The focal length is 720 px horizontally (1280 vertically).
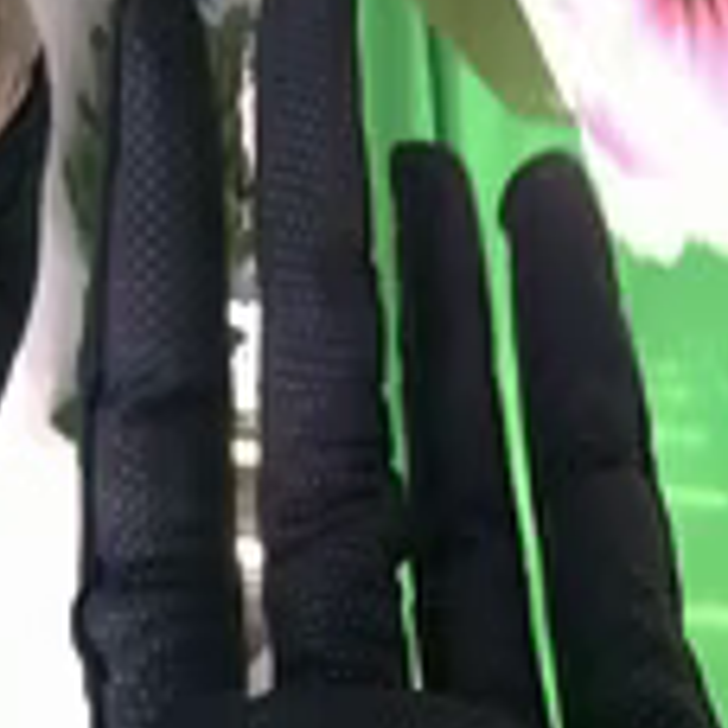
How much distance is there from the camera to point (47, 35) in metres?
2.903

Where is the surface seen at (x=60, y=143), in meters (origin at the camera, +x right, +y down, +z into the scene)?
(-1.190, -0.492, 2.961)

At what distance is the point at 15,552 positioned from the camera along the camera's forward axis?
9.002 ft

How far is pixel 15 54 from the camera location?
1.596m

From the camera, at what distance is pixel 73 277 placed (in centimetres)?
300.9

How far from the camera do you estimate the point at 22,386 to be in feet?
9.219

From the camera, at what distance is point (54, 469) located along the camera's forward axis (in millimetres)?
2904

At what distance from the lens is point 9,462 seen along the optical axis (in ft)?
9.032

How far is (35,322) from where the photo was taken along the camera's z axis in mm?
2855

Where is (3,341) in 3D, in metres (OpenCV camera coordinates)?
(-0.792, -0.029, 1.674)

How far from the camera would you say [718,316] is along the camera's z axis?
106.0cm

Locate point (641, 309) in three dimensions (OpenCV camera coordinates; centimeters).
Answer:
(43.5, -4.7, 109.1)
